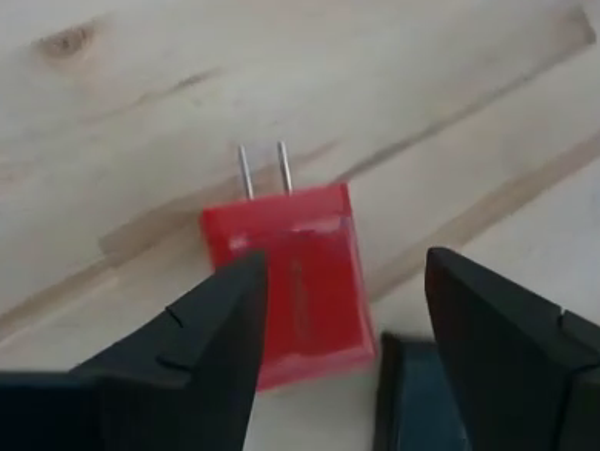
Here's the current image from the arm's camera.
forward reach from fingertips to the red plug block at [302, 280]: 3.2cm.
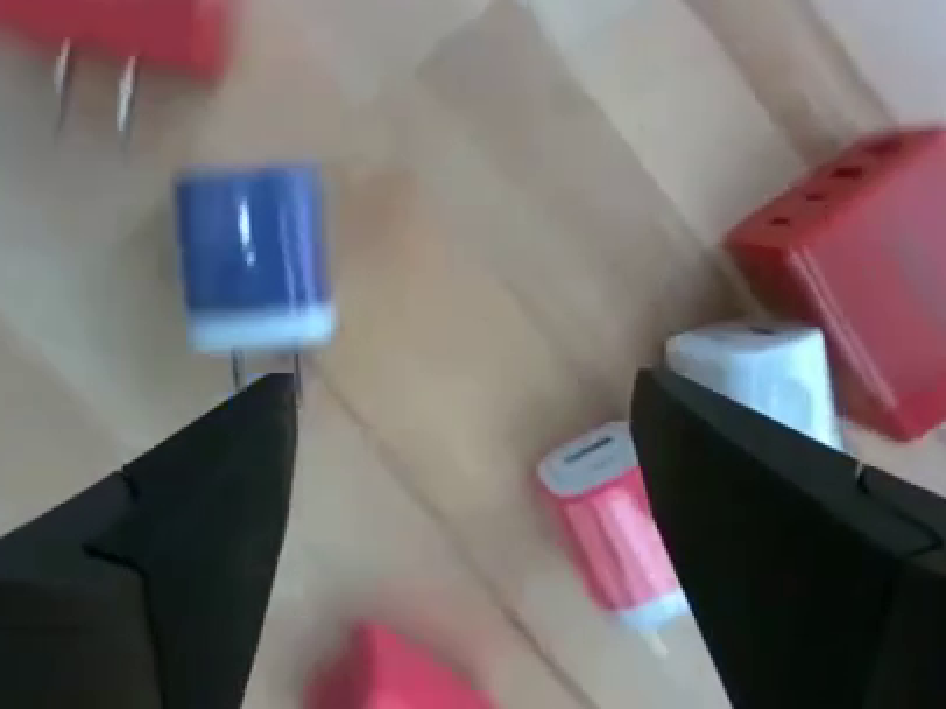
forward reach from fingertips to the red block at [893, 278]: 5.5cm.
